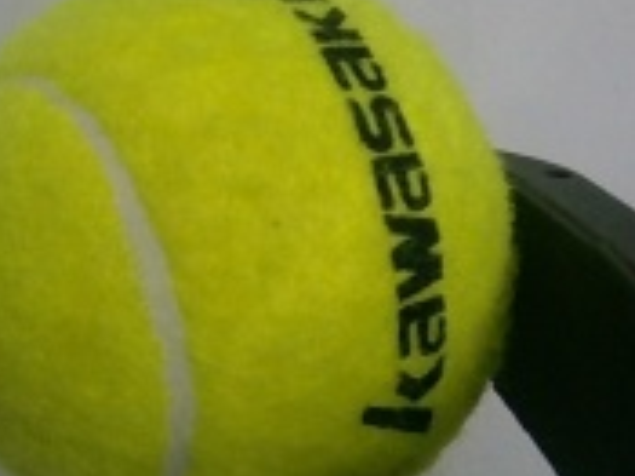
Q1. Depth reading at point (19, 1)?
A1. 155 mm.

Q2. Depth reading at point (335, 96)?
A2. 63 mm.

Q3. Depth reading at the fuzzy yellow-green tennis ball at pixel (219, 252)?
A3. 57 mm.

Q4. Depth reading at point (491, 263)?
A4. 75 mm.

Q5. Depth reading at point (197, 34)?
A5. 62 mm.

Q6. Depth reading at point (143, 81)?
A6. 60 mm.

